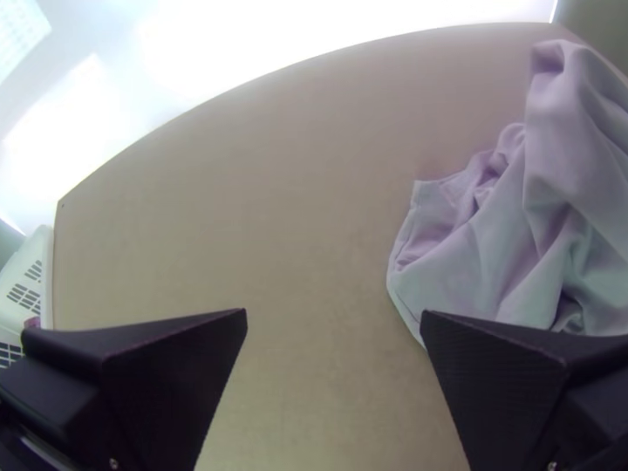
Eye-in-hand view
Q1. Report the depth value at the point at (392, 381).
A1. 0.204 metres

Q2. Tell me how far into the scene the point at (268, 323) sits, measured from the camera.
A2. 0.244 metres

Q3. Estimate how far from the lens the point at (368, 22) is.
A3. 0.490 metres

